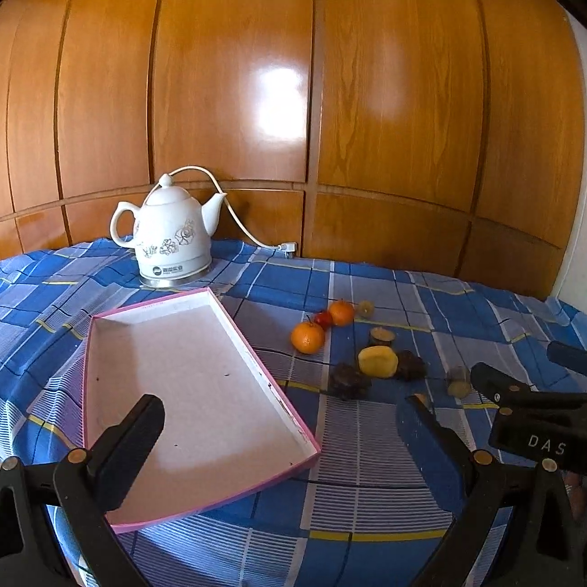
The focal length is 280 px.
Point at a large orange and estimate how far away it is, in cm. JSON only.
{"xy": [307, 335], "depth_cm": 33.2}
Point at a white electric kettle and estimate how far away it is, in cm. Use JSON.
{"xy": [174, 229], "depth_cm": 43.0}
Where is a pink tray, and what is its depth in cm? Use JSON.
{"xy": [232, 437], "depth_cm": 23.4}
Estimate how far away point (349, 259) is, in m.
0.62
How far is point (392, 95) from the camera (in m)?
0.40
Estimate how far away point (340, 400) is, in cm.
28.4
